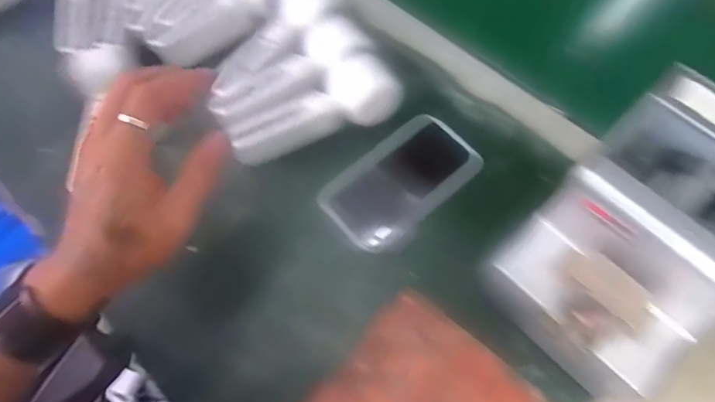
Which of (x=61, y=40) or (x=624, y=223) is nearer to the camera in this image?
(x=624, y=223)

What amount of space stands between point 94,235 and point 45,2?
34.6cm

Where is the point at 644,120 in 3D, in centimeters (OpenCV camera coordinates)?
(19.0, -5.3, 30.4)

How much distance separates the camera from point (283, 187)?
0.472 metres

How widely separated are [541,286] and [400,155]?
0.191 m

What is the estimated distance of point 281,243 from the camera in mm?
496

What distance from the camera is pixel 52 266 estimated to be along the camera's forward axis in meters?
0.297

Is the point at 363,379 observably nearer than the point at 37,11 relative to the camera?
Yes

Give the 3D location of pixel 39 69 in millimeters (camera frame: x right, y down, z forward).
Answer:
(-381, -157, 564)

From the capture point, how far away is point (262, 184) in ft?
1.492

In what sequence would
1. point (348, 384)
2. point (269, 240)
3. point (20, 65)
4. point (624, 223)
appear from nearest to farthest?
point (624, 223), point (348, 384), point (269, 240), point (20, 65)

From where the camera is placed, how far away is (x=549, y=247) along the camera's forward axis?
328 millimetres

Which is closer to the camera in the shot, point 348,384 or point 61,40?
point 348,384

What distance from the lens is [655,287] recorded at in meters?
0.302

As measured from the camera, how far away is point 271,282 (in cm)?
50.1

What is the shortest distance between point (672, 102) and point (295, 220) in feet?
1.134

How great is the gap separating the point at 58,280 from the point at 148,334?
0.145m

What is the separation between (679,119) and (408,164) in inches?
8.89

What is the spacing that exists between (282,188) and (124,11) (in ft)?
0.774

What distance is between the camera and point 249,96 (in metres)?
0.443

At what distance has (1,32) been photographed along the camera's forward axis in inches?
19.85

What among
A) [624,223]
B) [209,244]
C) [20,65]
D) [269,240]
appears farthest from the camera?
[20,65]

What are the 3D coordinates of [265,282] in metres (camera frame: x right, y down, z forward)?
(-0.099, 0.088, 0.497)
